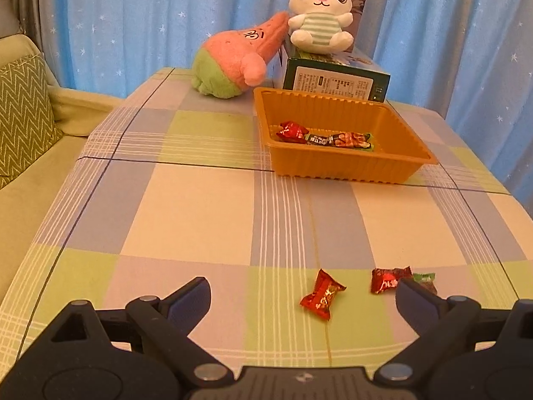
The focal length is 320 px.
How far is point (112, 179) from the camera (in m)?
0.379
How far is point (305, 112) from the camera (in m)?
0.563
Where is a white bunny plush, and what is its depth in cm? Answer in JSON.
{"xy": [320, 5], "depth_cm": 50.3}
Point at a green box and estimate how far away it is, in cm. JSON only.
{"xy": [341, 74], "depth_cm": 55.3}
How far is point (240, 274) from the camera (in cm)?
31.9
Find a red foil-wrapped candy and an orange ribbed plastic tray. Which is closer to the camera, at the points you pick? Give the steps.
Red foil-wrapped candy: pixel (317, 302), depth ≈ 29.7 cm
Orange ribbed plastic tray: pixel (388, 160), depth ≈ 44.1 cm
Comparison: 29.7 < 44.1
Answer: red foil-wrapped candy
